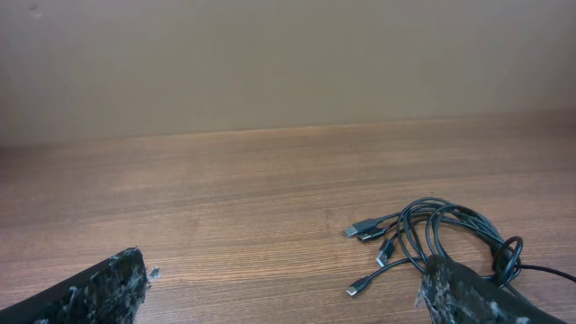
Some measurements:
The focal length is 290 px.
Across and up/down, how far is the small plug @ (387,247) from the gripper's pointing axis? 108 millimeters to the right and 151 millimeters down
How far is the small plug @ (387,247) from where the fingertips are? Approx. 254 millimeters
